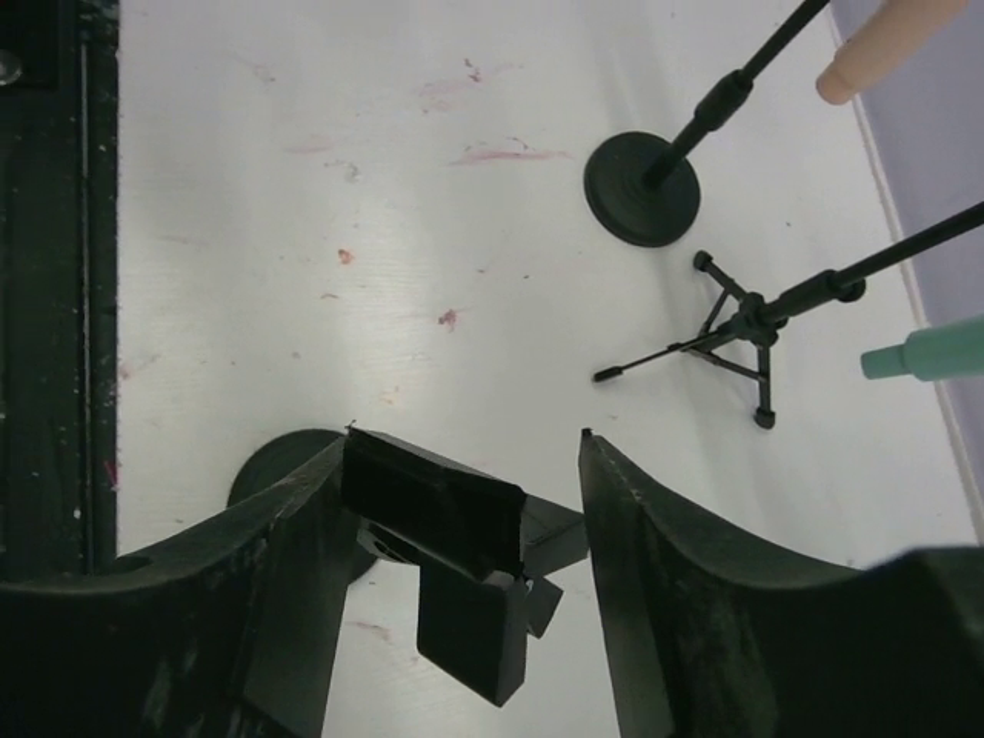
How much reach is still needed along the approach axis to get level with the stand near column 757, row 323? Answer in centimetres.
Roughly 21.7 centimetres

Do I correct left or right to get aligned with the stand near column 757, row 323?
Right

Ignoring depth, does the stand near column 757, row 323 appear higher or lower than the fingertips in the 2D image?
Higher

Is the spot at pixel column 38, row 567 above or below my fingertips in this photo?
Below

